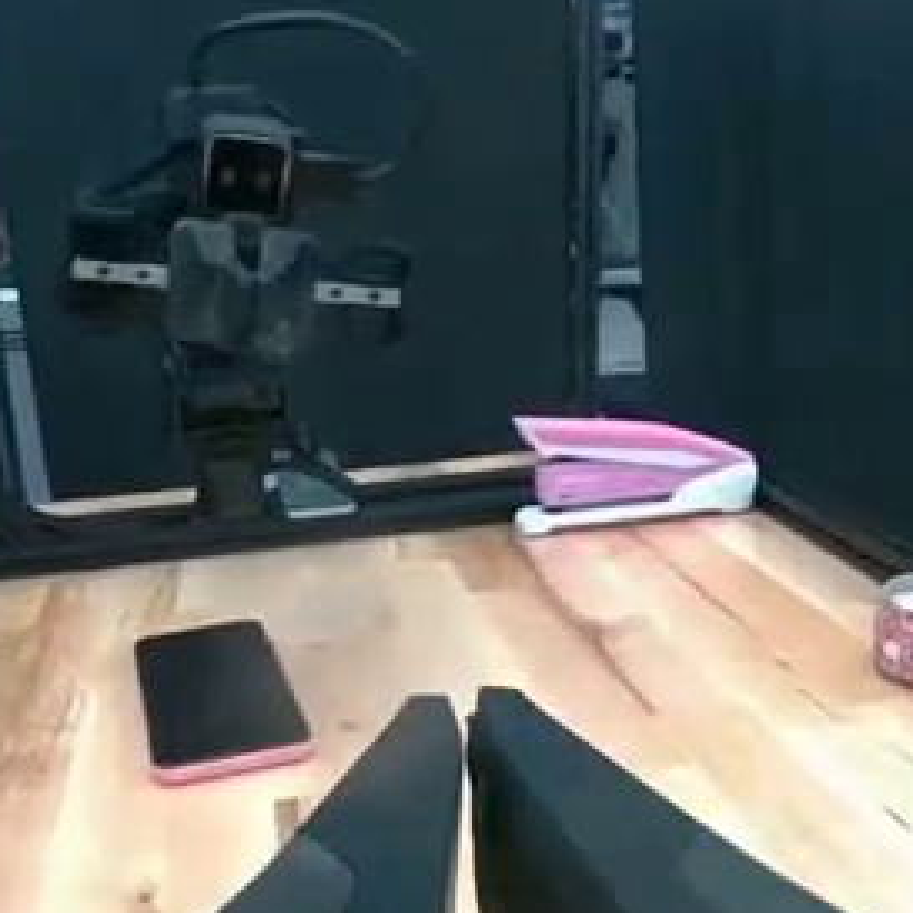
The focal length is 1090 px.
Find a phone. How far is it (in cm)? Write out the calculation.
Location: (225, 714)
Opposite edges: (145, 715), (289, 688)
Apparent size = sqrt((289 - 145)**2 + (715 - 688)**2) = 147 px
Actual size ~ 7.2 cm
Distance from the camera = focal length * actual size / apparent size = 1090 * 7.2 / 147 = 53.4 cm
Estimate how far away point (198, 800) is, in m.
0.460
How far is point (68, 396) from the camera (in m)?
1.391
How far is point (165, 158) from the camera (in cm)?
60.3
